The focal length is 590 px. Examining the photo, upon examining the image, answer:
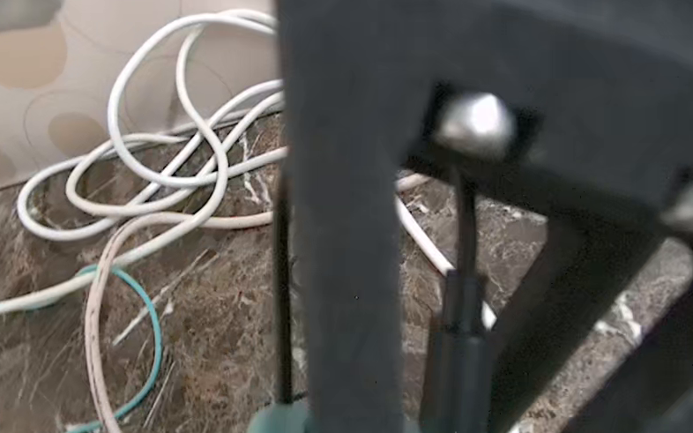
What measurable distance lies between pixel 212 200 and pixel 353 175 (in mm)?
369

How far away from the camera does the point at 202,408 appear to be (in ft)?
1.073

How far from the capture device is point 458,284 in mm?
78

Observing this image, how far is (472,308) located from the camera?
76 mm

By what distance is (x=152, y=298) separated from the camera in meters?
0.389

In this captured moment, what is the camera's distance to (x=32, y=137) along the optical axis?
577 mm

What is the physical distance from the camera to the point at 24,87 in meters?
0.539

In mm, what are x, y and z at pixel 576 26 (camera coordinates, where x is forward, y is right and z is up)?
(43, 16, 12)

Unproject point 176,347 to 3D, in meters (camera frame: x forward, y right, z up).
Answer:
(0.358, -0.106, -0.077)

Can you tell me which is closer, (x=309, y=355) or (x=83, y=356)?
(x=309, y=355)

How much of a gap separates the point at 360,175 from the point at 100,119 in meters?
0.580

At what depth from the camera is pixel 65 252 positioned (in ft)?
1.454

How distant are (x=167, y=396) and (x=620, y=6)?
0.340 metres

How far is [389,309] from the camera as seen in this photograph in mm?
53

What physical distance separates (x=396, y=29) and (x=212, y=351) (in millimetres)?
329

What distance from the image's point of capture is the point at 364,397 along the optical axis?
2.21 inches

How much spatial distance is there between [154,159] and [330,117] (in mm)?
467

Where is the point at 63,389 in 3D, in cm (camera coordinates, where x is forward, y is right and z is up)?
(36.2, -18.0, -10.3)

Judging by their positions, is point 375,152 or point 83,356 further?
point 83,356

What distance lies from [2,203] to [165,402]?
0.938 ft
